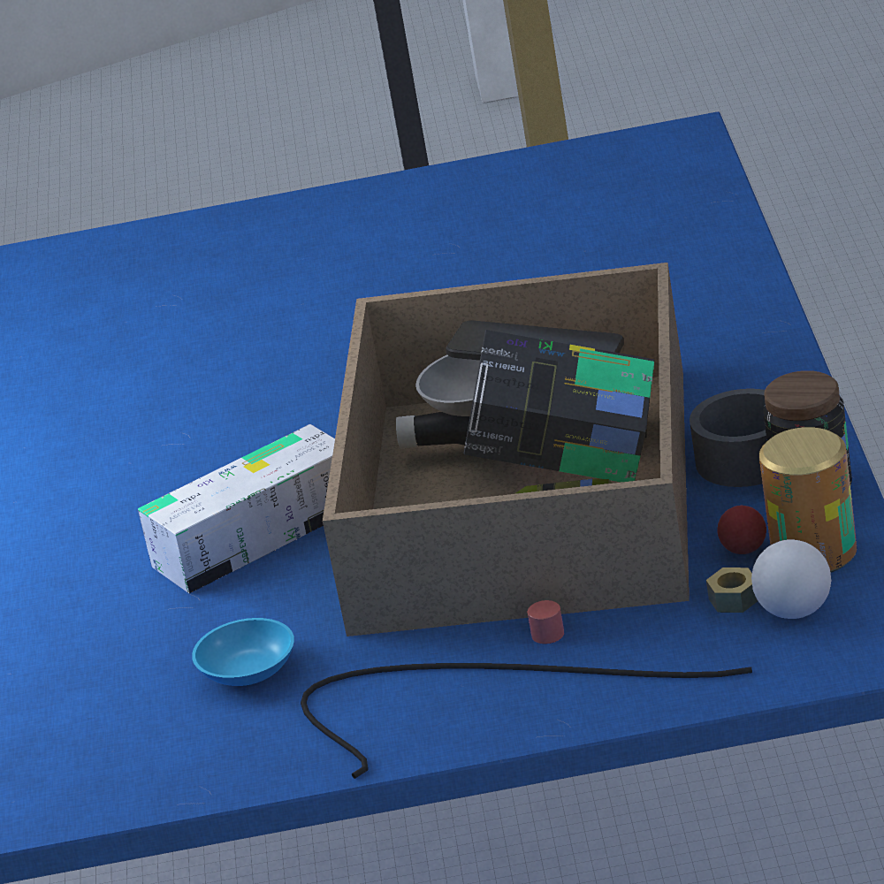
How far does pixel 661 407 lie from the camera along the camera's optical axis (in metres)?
2.844

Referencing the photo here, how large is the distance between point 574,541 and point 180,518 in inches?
14.95

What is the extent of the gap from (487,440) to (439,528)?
0.137m

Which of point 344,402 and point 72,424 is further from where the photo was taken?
point 72,424

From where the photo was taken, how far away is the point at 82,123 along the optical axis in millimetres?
6033

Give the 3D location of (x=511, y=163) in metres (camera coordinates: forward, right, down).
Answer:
(3.594, 0.077, -0.308)

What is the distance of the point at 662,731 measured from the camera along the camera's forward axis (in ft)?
8.652

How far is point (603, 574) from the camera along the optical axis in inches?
109.56

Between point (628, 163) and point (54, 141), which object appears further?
point (54, 141)

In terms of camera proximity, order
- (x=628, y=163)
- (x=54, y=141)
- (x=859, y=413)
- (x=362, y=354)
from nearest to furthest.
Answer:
1. (x=362, y=354)
2. (x=628, y=163)
3. (x=859, y=413)
4. (x=54, y=141)

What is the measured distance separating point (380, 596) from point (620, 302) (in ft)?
1.469

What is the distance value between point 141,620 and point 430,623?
27.3cm

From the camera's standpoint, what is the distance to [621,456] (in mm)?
2867

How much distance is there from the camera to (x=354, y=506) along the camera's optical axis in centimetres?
288.8

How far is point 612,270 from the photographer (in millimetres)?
3079

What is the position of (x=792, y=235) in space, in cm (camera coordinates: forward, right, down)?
(519.9, 56.1, -33.1)

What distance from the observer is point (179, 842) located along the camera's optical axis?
2.644 m
